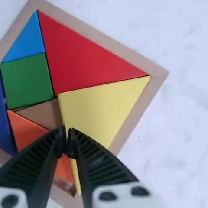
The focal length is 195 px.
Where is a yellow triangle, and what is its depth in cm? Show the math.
Position in the image: (101, 110)
Endpoints: (103, 84), (113, 137)
Apparent size = √((113 - 103)² + (137 - 84)²) = 54 px
Actual size ≈ 4.0 cm
Distance from the camera = focal length · actual size / apparent size = 195 · 4.0 / 54 = 14.4 cm
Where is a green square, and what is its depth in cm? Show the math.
Position in the image: (25, 79)
Endpoints: (21, 58), (31, 105)
Apparent size = √((31 - 21)² + (105 - 58)²) = 48 px
Actual size ≈ 3.7 cm
Distance from the camera = focal length · actual size / apparent size = 195 · 3.7 / 48 = 15.0 cm
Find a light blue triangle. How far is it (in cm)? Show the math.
Position in the image: (25, 43)
Endpoints: (18, 35), (44, 52)
Apparent size = √((44 - 18)² + (52 - 35)²) = 31 px
Actual size ≈ 2.4 cm
Distance from the camera = focal length · actual size / apparent size = 195 · 2.4 / 31 = 15.1 cm
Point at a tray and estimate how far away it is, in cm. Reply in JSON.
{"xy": [157, 83], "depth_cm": 14.6}
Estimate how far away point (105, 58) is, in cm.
15.0
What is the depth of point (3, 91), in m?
0.152
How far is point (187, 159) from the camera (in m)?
0.144
